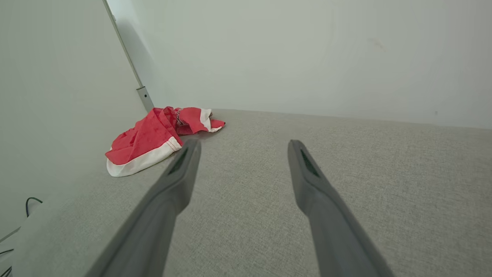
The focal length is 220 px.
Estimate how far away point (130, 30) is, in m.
1.137
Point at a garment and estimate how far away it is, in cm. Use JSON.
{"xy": [147, 143], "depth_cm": 40.3}
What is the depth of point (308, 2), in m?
0.571
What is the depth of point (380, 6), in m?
0.483
